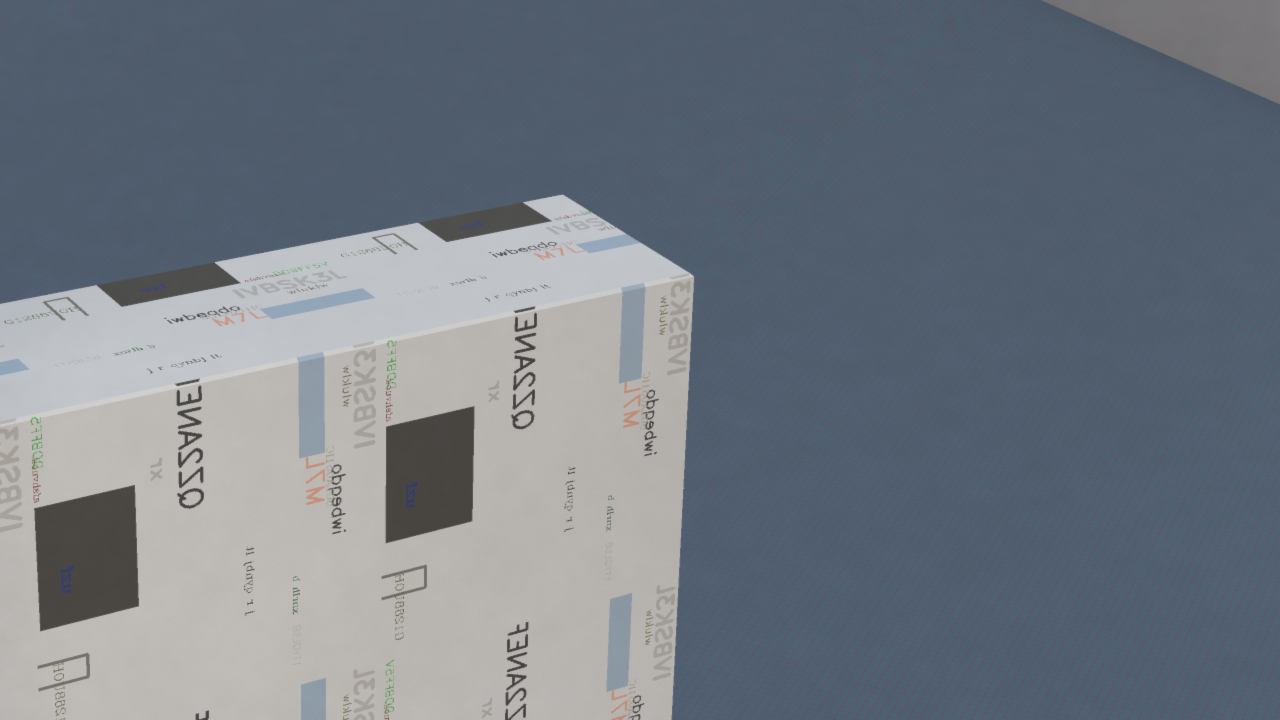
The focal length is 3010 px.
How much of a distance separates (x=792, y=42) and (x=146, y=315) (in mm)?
3670

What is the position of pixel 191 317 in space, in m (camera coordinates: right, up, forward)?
(-0.100, 0.009, 0.669)

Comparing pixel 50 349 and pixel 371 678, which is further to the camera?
pixel 371 678

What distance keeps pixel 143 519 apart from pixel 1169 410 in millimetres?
2650

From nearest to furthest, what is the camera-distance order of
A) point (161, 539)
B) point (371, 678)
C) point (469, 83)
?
point (161, 539)
point (371, 678)
point (469, 83)

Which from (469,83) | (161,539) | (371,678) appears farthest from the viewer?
(469,83)

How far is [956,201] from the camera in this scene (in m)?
3.748

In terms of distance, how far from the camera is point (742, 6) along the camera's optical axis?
4.442 m

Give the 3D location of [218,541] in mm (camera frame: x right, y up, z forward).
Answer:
(-92, -40, 658)

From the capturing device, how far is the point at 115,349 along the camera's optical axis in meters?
0.652

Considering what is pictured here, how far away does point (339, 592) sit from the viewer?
681 mm

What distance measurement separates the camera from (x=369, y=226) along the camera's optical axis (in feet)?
11.795

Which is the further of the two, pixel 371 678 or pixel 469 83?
pixel 469 83

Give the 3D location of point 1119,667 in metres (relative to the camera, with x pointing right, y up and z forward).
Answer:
(0.431, -0.276, 2.704)

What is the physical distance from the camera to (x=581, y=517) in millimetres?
713

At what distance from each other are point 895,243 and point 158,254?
874 mm

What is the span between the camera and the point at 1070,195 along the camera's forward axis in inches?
148.93

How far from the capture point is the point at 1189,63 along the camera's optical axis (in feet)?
14.027

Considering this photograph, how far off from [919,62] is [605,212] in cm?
75.7

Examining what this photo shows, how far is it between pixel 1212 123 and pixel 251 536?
3515 mm

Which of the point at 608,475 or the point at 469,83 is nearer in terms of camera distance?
the point at 608,475

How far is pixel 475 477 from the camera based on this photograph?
0.690 metres

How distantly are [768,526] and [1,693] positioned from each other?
7.554 ft
